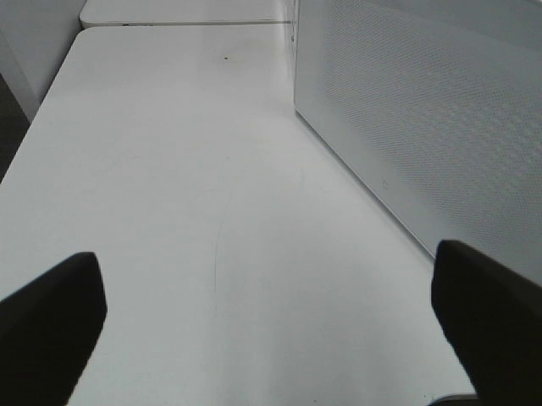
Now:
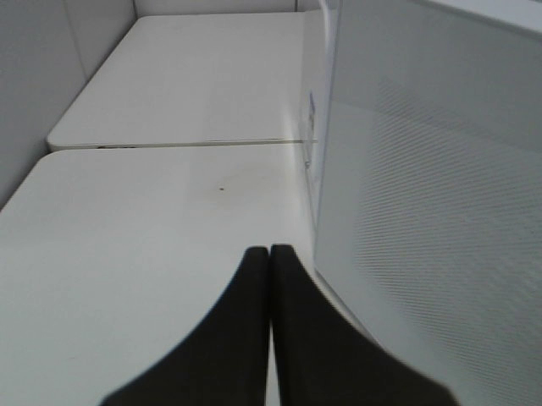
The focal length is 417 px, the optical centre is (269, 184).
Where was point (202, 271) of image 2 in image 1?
[214, 113]
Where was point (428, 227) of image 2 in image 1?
[357, 61]
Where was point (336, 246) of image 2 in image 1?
[307, 89]
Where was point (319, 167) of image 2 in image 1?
[296, 30]
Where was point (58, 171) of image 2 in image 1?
[94, 43]
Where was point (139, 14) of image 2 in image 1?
out of view
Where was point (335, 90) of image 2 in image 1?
out of view
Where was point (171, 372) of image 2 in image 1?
on the gripper
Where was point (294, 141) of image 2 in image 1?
[284, 22]
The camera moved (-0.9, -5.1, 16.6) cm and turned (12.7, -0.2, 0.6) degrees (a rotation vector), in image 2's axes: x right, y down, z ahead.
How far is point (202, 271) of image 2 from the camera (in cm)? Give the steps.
Same point in image 1: (214, 113)
Lens distortion: small
Corrected for the turn = (214, 113) rotated by (-12.7, 0.2, -0.6) degrees = (216, 207)
Shift in y = 207 - 271 = -64 px
Pixels from centre = 207 - 184 = 23 px
Depth = (focal length * move down - pixels from centre * move ahead) / shift = (417 * (-5.1) - 23 * 16.6) / (-64) = (-2126.7 - 381.8) / (-64) = -2508.5 / (-64) = 39.2 cm
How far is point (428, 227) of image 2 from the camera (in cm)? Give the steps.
Same point in image 1: (357, 61)
Lens distortion: small
Corrected for the turn = (357, 61) rotated by (-12.7, 0.2, -0.6) degrees = (354, 156)
Shift in x = 354 - 428 = -74 px
Pixels from centre = 354 - 269 = 85 px
Depth = (focal length * move right - pixels from centre * move ahead) / shift = (417 * (-0.9) - 85 * 16.6) / (-74) = (-375.3 - 1411) / (-74) = -1786.3 / (-74) = 24.1 cm
